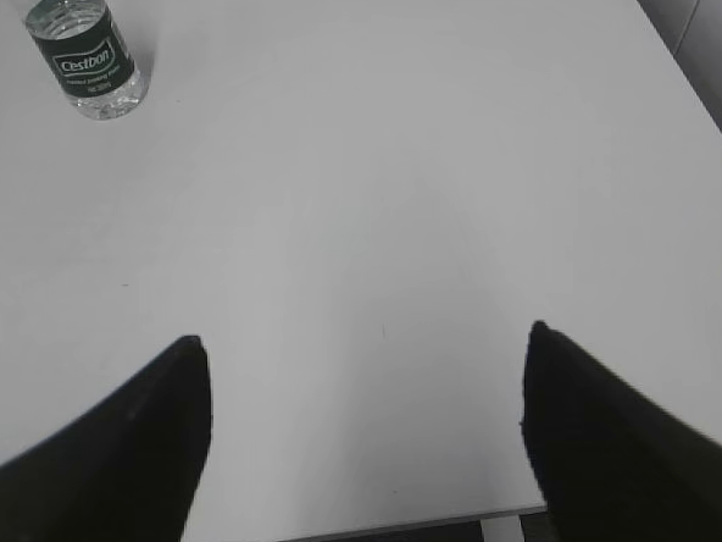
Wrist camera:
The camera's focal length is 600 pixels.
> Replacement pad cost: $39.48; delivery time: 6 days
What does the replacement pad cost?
The replacement pad costs $39.48.
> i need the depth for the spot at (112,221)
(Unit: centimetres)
around 43.4 cm
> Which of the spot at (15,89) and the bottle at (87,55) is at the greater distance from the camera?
the spot at (15,89)
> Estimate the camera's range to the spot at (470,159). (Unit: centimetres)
around 44.5 cm
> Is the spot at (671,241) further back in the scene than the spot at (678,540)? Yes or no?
yes
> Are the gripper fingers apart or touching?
The gripper fingers are wide apart.
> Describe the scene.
A mostly bare white tabletop fills the view, with the lower part of a clear container with a dark green label in the top left corner. Two dark, blurry gripper fingers reach in from the bottom left and bottom right. A dark area shows beyond the table's edge at the bottom.
